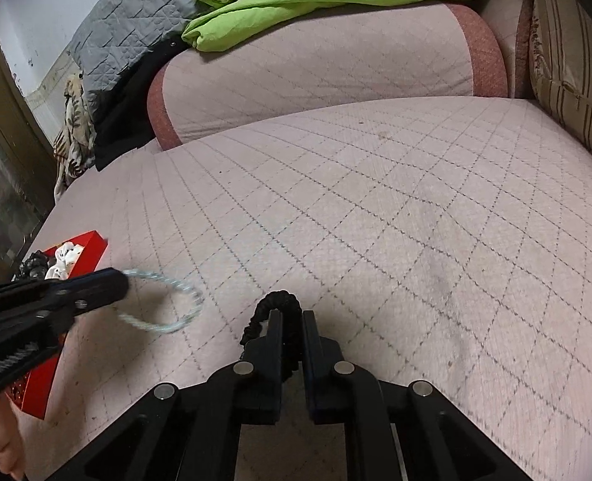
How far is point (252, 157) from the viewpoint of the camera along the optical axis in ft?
1.027

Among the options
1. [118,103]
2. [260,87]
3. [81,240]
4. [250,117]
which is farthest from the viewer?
[118,103]

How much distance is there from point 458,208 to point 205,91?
484 millimetres

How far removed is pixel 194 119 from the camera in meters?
0.469

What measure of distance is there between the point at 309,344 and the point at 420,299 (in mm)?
83

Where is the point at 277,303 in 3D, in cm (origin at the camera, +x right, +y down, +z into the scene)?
(-0.9, 3.2, 12.8)

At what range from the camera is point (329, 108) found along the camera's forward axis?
1.247ft

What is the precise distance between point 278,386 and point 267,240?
0.472 feet

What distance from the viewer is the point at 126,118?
520 mm

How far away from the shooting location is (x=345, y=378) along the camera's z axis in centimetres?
7.0

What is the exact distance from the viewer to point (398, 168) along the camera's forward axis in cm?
22.0

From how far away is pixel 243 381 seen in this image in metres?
0.069

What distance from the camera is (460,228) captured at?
0.159 metres

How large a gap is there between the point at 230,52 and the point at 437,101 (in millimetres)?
380

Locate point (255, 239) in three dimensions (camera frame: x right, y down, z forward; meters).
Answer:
(-0.034, -0.001, 0.211)

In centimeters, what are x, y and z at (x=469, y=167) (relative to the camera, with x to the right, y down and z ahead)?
(16.6, -7.2, 19.6)

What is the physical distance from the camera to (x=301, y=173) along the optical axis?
257mm

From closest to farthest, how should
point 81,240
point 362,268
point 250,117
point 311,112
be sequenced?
1. point 362,268
2. point 81,240
3. point 311,112
4. point 250,117

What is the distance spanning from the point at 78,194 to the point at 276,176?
65.1 cm

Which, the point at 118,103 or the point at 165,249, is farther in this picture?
the point at 118,103

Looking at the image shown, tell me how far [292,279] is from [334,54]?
1.299ft

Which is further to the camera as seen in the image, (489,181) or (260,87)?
(260,87)
